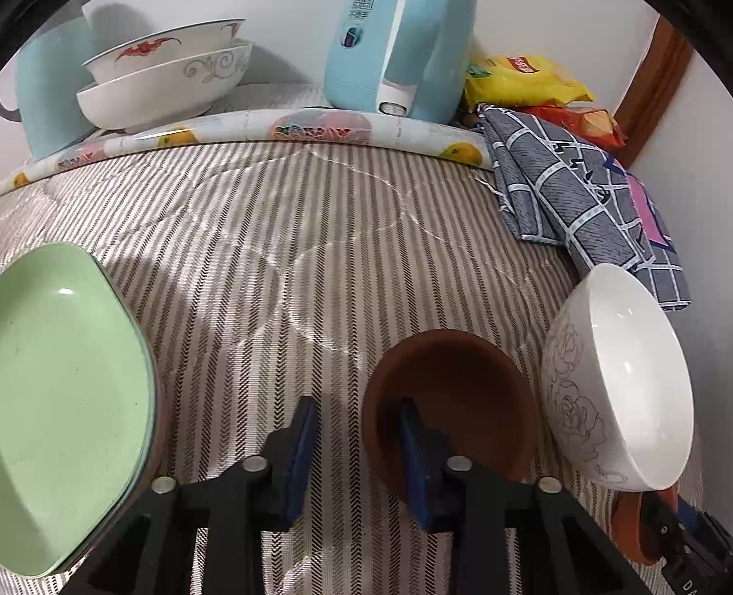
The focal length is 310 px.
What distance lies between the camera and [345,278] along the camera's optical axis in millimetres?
161

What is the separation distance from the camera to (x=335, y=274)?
0.16 m

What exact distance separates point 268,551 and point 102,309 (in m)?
0.12

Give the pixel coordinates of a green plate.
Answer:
(51, 406)

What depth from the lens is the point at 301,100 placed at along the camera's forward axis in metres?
0.29

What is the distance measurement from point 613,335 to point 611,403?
0.277 feet

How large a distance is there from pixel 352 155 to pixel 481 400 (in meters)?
0.20

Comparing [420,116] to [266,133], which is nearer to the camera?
[266,133]

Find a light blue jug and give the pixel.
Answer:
(46, 92)

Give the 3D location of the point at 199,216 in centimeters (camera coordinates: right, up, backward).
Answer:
(-10.4, 5.4, -17.0)

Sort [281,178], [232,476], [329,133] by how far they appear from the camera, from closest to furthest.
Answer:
[232,476]
[281,178]
[329,133]

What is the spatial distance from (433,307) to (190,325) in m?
0.12

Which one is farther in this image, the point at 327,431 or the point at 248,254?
the point at 248,254

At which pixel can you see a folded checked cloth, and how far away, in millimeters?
[575, 201], 166 millimeters

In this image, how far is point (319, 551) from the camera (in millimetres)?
88

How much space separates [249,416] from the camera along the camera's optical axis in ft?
0.38

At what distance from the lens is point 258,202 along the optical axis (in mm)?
183

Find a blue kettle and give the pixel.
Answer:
(396, 47)

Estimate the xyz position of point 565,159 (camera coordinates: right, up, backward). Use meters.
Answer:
(0.179, 0.129, -0.215)

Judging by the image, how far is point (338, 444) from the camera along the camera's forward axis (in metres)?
0.12

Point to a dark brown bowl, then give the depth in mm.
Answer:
[461,391], 122 mm

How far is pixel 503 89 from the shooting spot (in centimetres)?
26.4
